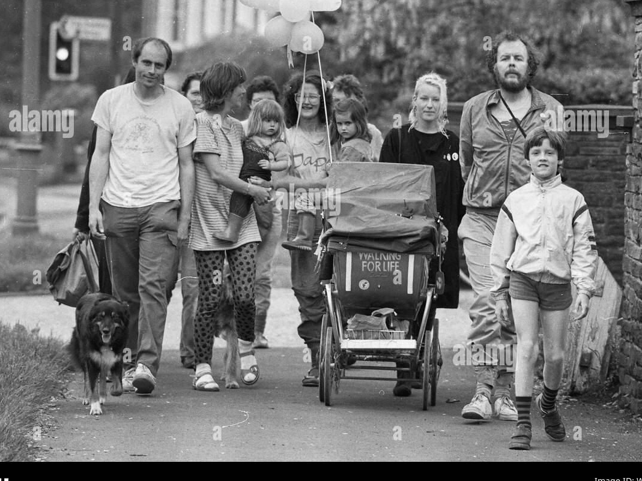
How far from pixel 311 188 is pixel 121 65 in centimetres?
5909

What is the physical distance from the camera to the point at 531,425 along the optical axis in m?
14.6

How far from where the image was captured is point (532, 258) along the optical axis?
13.4 meters

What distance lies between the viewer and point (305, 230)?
17.3m

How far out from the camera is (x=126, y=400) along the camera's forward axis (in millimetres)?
15890

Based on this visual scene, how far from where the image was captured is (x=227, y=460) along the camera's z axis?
12.5m

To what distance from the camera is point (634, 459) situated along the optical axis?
13131 mm

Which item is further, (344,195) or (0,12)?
(0,12)

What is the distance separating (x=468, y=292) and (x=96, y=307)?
13.6 metres

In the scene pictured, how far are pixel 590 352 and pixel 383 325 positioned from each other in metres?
1.99

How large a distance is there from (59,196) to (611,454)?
174 ft

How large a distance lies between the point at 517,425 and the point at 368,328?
2.12m

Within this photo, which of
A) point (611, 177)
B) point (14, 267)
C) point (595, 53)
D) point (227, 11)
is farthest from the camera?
point (227, 11)

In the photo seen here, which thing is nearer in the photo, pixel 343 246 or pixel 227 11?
pixel 343 246

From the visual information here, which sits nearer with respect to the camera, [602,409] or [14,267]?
[602,409]

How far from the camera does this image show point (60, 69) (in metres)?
35.0

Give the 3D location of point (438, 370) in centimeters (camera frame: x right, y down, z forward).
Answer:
(74, 83, 1626)

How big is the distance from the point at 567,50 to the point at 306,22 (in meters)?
16.8

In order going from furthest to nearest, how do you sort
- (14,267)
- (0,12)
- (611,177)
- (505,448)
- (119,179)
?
1. (0,12)
2. (14,267)
3. (611,177)
4. (119,179)
5. (505,448)

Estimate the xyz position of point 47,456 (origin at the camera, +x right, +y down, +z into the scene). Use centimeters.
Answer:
(-133, 105, 1253)

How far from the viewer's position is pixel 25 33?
106 ft

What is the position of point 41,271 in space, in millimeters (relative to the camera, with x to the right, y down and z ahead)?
(-3031, 335, 27784)

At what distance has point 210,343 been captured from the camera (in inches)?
663
